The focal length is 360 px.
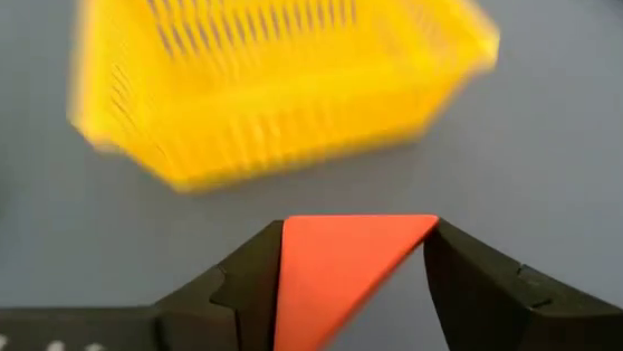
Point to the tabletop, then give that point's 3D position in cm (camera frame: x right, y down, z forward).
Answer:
(583, 170), at (13.2, -0.2, 17.3)

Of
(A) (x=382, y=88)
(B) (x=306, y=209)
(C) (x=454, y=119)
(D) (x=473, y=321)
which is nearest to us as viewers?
(D) (x=473, y=321)

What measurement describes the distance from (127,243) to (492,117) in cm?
18.6

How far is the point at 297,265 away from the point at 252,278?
0.019 metres

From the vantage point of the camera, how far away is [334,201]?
0.533ft

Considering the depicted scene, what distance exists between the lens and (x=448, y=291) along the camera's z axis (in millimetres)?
85

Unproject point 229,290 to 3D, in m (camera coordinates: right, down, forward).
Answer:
(-0.014, 0.020, 0.064)

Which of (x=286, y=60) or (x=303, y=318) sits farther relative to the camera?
(x=286, y=60)

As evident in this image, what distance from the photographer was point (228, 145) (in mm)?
142

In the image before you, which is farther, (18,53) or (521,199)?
(18,53)

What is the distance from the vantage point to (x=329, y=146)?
0.561 ft

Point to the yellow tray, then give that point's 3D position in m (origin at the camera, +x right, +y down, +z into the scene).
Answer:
(281, 69), at (-0.017, -0.061, 0.208)

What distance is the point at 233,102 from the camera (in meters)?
0.122

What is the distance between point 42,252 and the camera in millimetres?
149

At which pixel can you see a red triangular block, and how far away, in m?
(332, 265), 0.087 m

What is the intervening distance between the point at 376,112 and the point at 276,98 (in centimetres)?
4.9

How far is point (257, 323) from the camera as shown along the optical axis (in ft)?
0.235

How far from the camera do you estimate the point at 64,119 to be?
0.186 metres

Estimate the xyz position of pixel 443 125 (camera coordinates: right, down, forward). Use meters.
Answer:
(0.069, -0.026, 0.186)

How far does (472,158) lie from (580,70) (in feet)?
0.334
